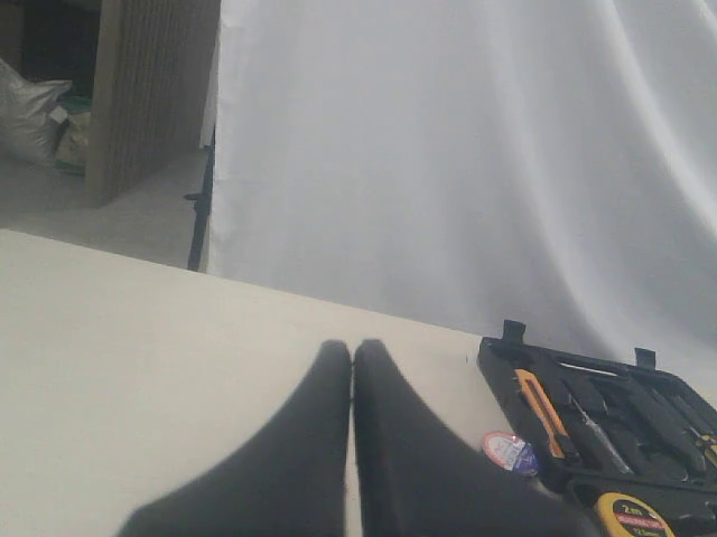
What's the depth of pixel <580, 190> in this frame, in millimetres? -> 682
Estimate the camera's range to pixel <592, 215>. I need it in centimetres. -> 69.1
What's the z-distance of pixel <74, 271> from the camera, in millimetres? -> 492
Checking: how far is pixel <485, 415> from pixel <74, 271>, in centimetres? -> 37.7
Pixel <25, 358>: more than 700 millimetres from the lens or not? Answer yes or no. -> No.
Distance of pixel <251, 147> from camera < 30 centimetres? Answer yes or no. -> No.
